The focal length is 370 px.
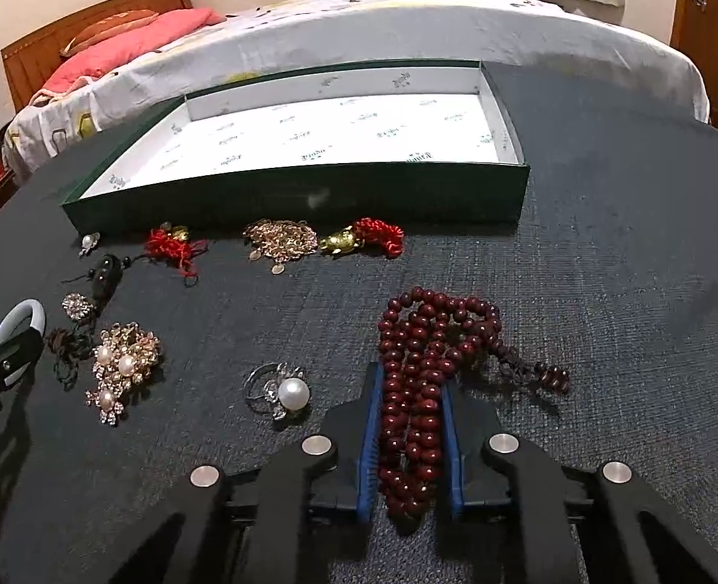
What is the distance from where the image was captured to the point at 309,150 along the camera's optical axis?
26.0 cm

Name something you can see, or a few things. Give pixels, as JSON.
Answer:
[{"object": "pearl ring", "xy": [282, 391]}]

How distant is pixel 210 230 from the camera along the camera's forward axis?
0.698ft

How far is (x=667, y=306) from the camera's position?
126 mm

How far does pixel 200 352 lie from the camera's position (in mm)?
153

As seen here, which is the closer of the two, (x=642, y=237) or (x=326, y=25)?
(x=642, y=237)

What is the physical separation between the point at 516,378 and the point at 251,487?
96 mm

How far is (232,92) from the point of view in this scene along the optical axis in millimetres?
345

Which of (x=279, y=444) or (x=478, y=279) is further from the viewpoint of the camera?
(x=478, y=279)

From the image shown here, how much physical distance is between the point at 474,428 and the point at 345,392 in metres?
0.058

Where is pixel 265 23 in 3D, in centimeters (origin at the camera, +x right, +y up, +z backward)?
(-25.6, 64.7, -71.0)

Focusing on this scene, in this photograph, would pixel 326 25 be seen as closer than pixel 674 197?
No

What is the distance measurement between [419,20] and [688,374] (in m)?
0.589

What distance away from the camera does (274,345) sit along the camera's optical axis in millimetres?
150

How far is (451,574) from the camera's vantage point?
0.083 m

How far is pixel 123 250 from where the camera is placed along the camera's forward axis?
218 mm

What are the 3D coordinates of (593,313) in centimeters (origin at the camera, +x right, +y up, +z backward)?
(9.8, -1.0, -13.4)

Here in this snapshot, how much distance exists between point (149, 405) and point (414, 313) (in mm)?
120
